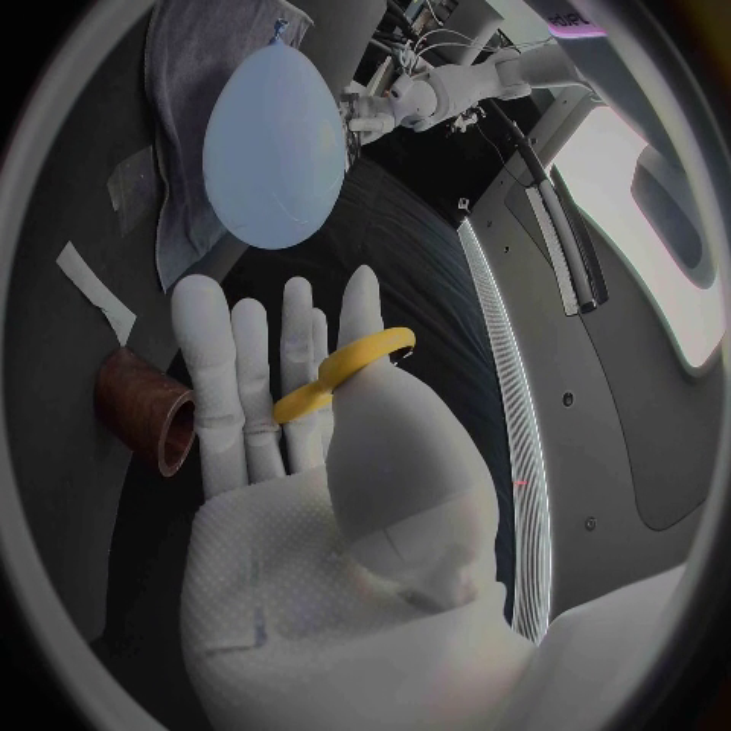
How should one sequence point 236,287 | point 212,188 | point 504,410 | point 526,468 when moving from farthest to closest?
point 504,410, point 526,468, point 236,287, point 212,188

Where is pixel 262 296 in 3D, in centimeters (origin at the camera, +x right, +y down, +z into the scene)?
(-39.5, -22.2, 75.9)

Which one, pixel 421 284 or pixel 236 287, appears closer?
pixel 236 287

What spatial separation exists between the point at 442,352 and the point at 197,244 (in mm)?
1262

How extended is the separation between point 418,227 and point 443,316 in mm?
922

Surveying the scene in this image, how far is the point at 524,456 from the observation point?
41.52 inches

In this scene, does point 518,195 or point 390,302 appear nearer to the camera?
point 390,302

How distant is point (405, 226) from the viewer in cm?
170.2

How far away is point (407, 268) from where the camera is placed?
140.4cm

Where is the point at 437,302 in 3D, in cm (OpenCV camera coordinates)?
(57.4, -37.1, 143.6)

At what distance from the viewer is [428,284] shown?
4.847ft

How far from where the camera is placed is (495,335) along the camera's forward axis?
1595 mm

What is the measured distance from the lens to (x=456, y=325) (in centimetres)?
145.1

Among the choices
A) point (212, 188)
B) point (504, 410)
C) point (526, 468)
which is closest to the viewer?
point (212, 188)

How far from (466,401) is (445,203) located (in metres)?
2.454

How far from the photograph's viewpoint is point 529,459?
1016 mm

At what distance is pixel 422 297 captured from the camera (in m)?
1.355

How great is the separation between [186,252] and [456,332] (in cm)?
153.4

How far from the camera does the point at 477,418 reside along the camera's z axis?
1168mm

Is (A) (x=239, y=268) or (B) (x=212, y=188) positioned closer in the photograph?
(B) (x=212, y=188)

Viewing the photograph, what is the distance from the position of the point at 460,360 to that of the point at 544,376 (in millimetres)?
653

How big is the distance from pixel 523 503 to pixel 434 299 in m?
1.284

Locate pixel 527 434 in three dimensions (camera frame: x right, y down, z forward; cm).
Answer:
(113.0, 38.0, 108.5)
